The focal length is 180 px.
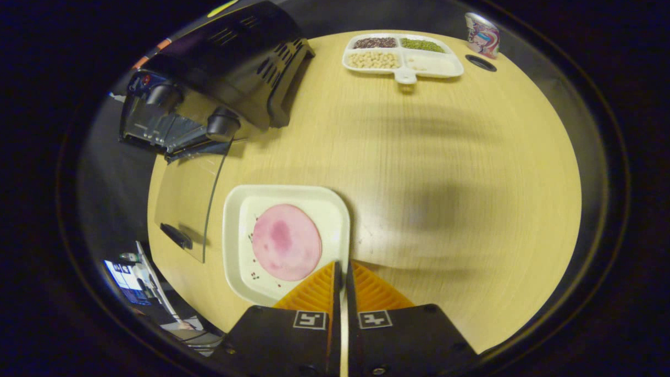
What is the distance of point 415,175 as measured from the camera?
0.148 m

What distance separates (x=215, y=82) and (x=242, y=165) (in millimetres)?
143

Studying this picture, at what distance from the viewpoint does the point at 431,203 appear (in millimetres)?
138

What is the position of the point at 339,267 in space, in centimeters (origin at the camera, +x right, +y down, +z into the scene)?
(0.4, 7.5, 13.5)

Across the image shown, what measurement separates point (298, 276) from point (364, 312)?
107 millimetres

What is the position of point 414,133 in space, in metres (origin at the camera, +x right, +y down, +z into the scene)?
(0.077, -0.063, 0.155)

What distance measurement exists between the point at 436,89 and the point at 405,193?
0.498ft

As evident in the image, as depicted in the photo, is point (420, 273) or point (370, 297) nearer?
point (370, 297)

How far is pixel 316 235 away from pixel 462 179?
148 millimetres

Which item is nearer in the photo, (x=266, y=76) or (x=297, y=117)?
(x=266, y=76)

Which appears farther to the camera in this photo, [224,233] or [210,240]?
[210,240]

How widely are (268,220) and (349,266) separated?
98mm

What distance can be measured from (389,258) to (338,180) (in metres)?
0.095

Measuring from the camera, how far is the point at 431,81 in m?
0.158

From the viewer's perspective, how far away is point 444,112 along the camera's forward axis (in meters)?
0.148

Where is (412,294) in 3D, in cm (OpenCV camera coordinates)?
(7.0, 11.0, 12.3)

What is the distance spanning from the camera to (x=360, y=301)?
0.266ft

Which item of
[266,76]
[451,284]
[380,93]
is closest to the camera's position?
[451,284]

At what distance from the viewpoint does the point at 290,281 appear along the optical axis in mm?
155

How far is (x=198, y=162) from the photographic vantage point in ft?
0.865

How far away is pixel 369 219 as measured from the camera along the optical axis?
0.502 feet

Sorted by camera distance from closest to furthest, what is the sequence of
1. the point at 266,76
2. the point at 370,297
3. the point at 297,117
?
the point at 370,297
the point at 266,76
the point at 297,117

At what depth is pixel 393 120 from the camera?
0.165 meters
